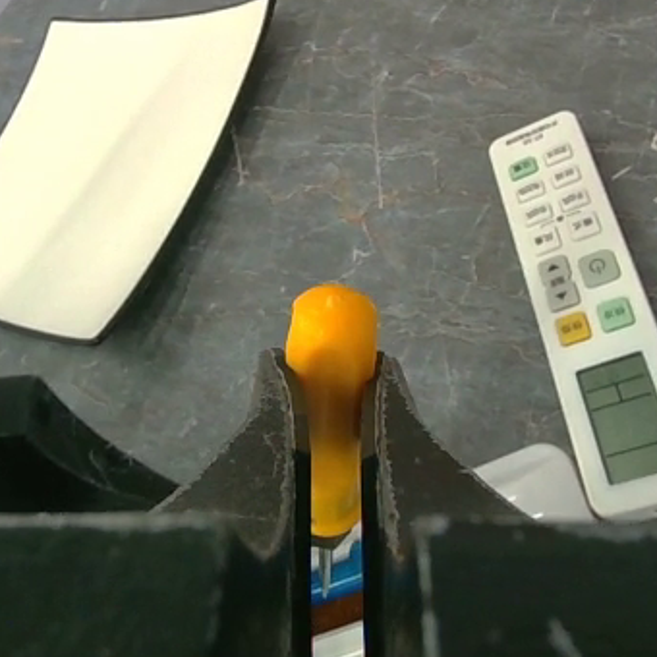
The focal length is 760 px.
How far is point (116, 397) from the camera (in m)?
0.363
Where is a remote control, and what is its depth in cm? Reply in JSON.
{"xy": [638, 449], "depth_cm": 22.1}
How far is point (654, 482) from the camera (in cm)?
21.4
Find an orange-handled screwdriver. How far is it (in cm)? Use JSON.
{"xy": [329, 346], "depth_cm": 12.6}
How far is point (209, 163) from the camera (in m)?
0.384
